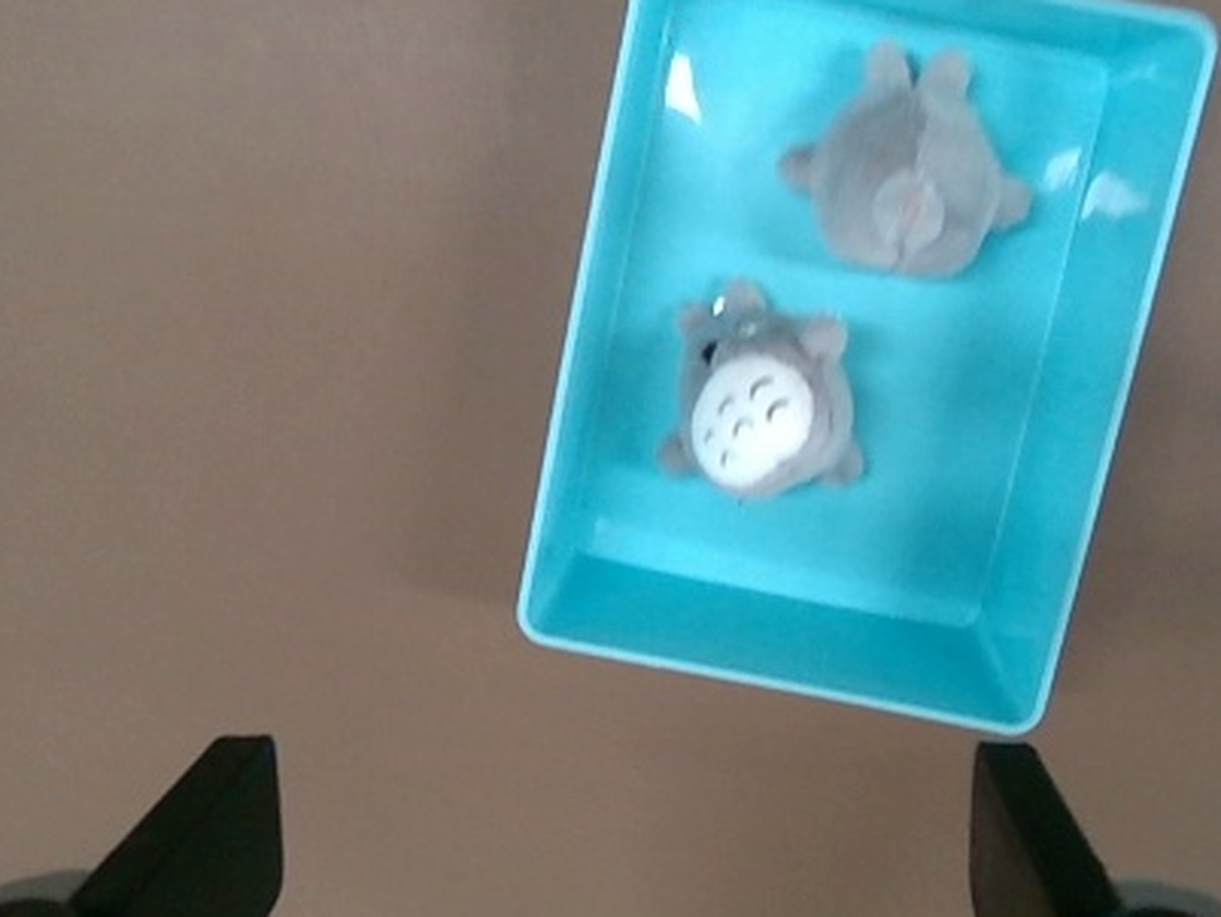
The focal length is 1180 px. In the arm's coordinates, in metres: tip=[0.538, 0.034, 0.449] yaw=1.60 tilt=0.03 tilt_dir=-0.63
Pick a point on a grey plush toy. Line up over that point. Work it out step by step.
Grey plush toy: pixel (909, 186)
Where the gripper would land: (694, 403)
Error right in the picture ≈ 0.095 m
Error up in the picture ≈ 0.097 m
Picture right, in the arm's axes = (cos(yaw), sin(yaw)) = (cos(1.60), sin(1.60)) = (-0.029, 1.000)
Picture up, in the arm's axes = (-sin(yaw), cos(yaw)) = (-1.000, -0.029)
Move = error right * picture right + error up * picture up = 0.095 * (-0.029, 1.000) + 0.097 * (-1.000, -0.029) = (-0.100, 0.092) m
New position = tip + move = (0.538, 0.034) + (-0.100, 0.092) = (0.438, 0.126) m
Distance to move = sqrt((-0.100)^2 + 0.092^2) = 0.136 m
Lined up before moving (within 0.02 m)? 0.136 >= 0.02, so no
